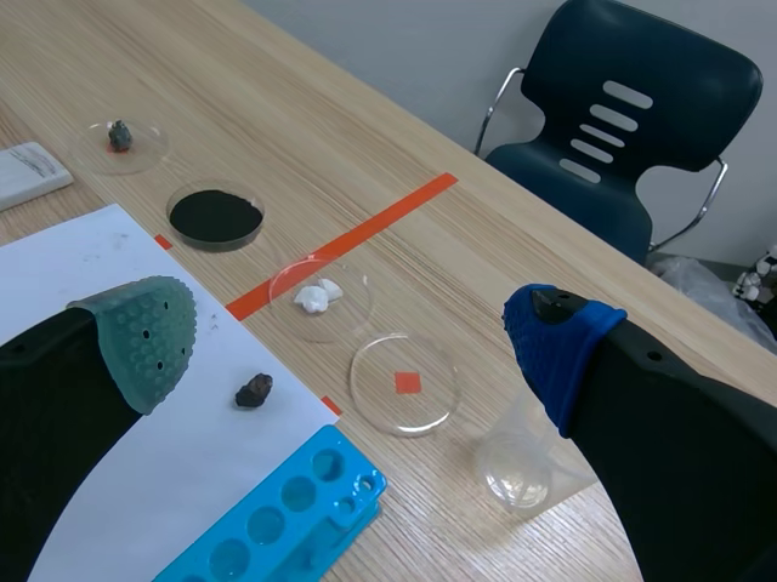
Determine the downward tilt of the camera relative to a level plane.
50 deg
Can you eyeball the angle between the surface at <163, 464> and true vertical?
90 deg
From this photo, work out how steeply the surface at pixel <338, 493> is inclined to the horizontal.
2 deg
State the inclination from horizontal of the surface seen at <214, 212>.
3 deg
